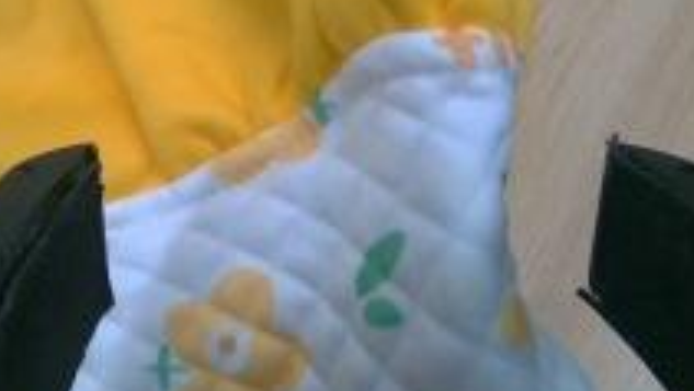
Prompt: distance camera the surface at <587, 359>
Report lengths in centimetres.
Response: Roughly 18.1 cm.

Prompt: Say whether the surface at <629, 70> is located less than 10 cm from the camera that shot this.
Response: No.

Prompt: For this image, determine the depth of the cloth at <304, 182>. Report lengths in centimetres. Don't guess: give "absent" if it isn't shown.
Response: Roughly 12.8 cm.

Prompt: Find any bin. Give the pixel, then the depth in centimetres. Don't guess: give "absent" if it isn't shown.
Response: absent

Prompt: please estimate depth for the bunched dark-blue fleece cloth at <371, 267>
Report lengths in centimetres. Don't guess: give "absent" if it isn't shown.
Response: absent

